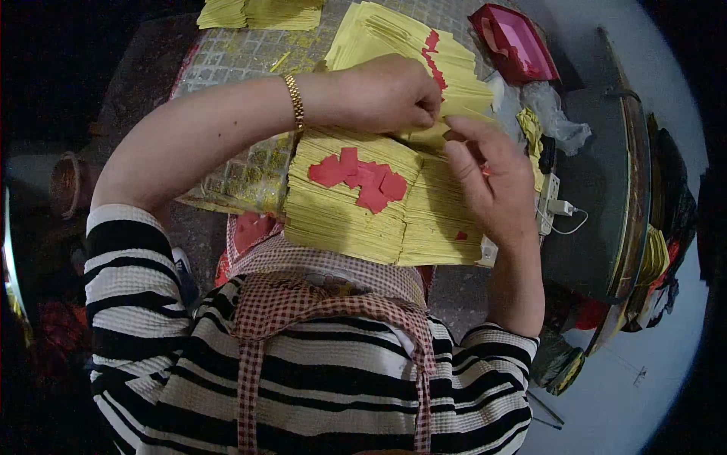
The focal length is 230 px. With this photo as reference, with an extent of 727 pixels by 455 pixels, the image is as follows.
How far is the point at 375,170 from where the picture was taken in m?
0.20

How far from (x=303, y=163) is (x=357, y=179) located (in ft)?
0.16

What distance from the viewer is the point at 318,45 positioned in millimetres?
282

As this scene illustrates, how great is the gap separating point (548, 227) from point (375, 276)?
17.20 inches

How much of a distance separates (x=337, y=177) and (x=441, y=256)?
0.456 ft

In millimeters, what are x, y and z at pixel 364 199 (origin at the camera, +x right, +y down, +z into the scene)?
(5, -24, 206)

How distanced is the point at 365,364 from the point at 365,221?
4.81 inches

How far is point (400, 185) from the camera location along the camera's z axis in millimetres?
211

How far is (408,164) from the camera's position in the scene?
0.21 meters

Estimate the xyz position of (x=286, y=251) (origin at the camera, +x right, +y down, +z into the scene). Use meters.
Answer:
(-0.092, 0.032, 0.288)

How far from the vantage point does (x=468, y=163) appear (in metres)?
0.17

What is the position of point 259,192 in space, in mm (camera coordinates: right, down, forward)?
(-136, -47, 300)

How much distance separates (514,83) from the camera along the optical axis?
36.3 centimetres

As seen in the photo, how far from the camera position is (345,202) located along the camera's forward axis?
203mm

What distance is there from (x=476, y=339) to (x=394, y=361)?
0.14 metres

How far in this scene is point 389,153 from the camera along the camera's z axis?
8.08 inches

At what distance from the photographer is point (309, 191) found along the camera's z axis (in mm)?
194
